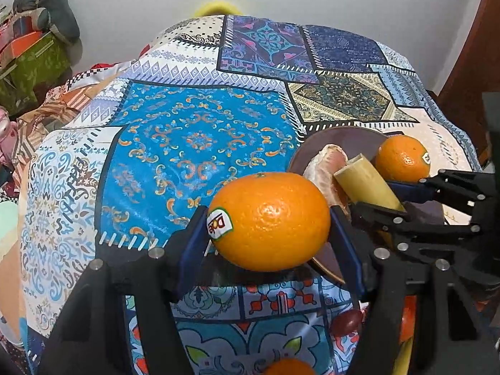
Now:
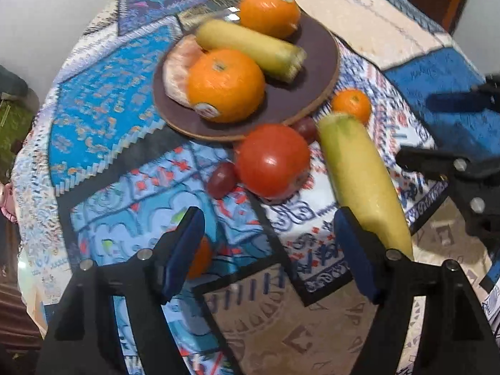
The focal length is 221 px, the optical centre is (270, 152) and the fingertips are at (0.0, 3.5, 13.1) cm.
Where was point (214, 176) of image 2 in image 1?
[344, 321]
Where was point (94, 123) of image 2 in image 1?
[182, 183]
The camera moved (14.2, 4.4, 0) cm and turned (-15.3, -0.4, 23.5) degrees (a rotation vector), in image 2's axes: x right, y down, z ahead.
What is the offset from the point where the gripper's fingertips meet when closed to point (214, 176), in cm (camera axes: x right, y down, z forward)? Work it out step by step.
In image 1: (344, 321)
Lens distortion: too large to triangulate
Depth by eye ≈ 15.3 cm
Right of the camera = (x - centre x) × depth / focal length = (214 - 270) × 15.3 / 221 = -3.9 cm
Down from the camera = (y - centre y) × depth / focal length = (176 - 152) × 15.3 / 221 = 1.7 cm
Offset = (right, down, depth) - fingertips = (-3.9, 1.7, 15.3) - (0.0, 3.5, 13.1) = (-3.9, -1.8, 2.2) cm
Would closing now pinch that exact spot? no
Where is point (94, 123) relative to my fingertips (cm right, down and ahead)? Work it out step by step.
In image 1: (182, 183)
Lens distortion: too large to triangulate
Depth by eye ≈ 20.3 cm
Right of the camera ≈ -21.4 cm
Down from the camera ≈ -3.5 cm
Offset = (right, down, depth) - fingertips = (-21.4, -3.5, 20.3) - (0.0, 3.5, 13.1) = (-21.4, -7.0, 7.2) cm
Would closing now pinch that exact spot? no
